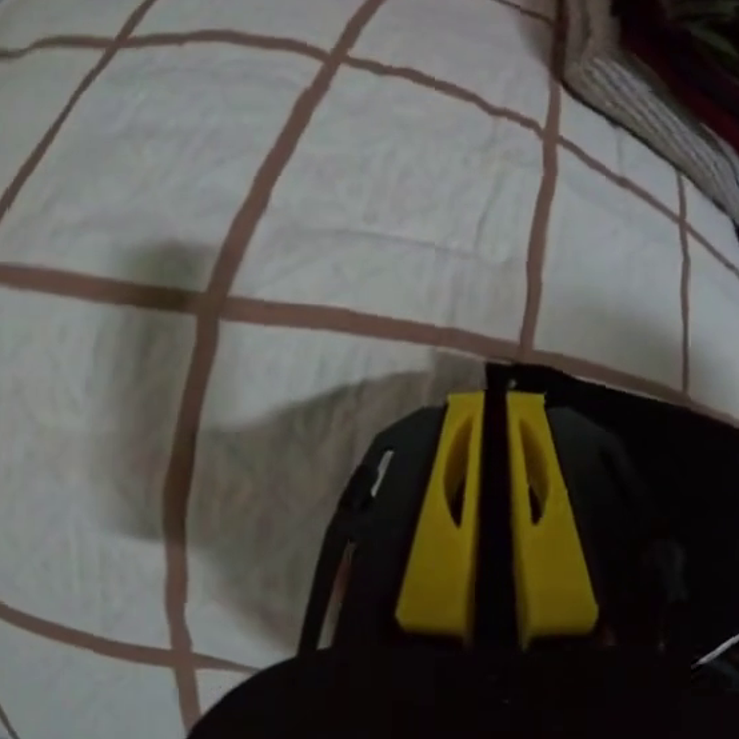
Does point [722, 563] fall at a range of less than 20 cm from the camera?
no

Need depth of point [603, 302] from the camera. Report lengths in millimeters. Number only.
281

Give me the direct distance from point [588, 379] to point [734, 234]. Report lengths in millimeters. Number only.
443

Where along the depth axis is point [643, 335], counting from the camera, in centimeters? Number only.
28.8

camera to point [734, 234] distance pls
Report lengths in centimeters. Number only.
36.5

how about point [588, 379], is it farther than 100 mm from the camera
yes

